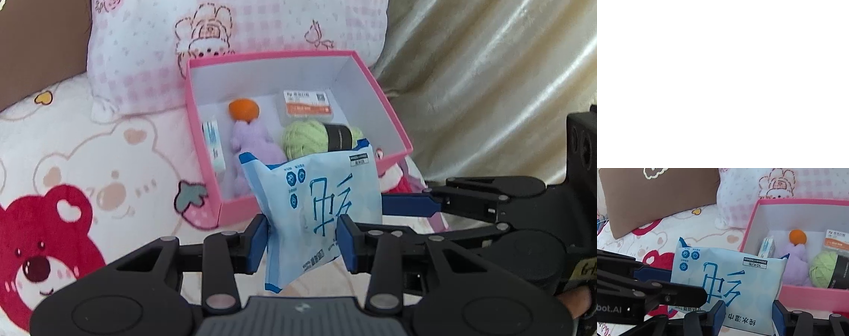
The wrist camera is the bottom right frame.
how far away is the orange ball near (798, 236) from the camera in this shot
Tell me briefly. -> Roughly 0.385 meters from the viewpoint.
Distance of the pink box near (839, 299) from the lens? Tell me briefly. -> It's about 0.256 meters away.
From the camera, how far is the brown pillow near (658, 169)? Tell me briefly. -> I'd estimate 0.465 meters.
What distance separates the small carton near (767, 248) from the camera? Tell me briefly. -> Looks like 0.383 meters.
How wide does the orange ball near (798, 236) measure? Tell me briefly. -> I'd put it at 0.042 meters.
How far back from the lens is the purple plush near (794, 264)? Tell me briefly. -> Around 0.350 meters.
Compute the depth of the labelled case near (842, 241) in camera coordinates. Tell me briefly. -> Roughly 0.343 meters from the viewpoint.
